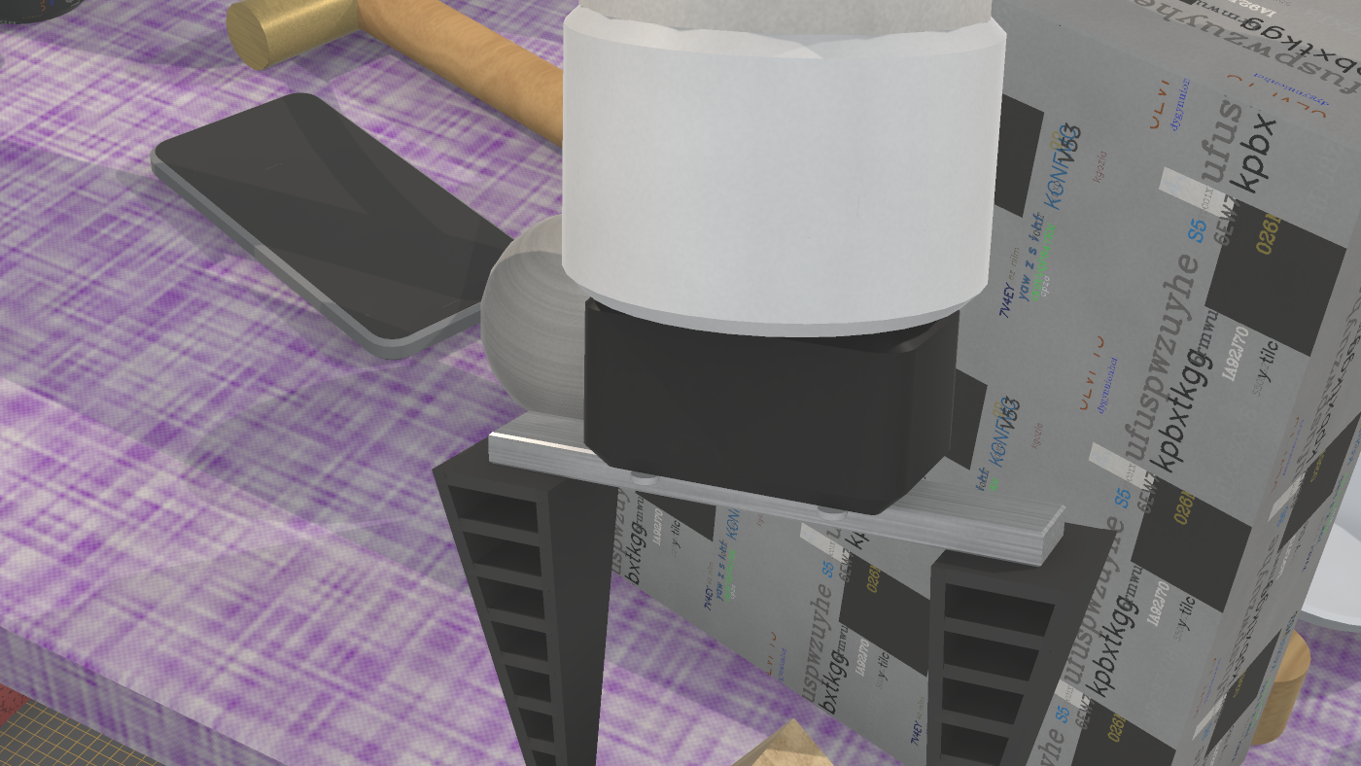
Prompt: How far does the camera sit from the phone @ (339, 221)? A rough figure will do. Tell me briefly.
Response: Somewhere near 26in.

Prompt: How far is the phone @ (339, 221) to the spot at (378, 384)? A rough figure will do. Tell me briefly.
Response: Looks like 3in.

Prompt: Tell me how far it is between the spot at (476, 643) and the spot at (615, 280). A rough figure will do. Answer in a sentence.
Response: My estimate is 10in.

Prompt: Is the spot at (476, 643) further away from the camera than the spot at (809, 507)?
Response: Yep.

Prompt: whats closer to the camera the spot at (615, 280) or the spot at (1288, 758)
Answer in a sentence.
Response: The spot at (615, 280) is the nearer one.

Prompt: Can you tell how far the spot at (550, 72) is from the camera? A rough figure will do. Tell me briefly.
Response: About 28in.

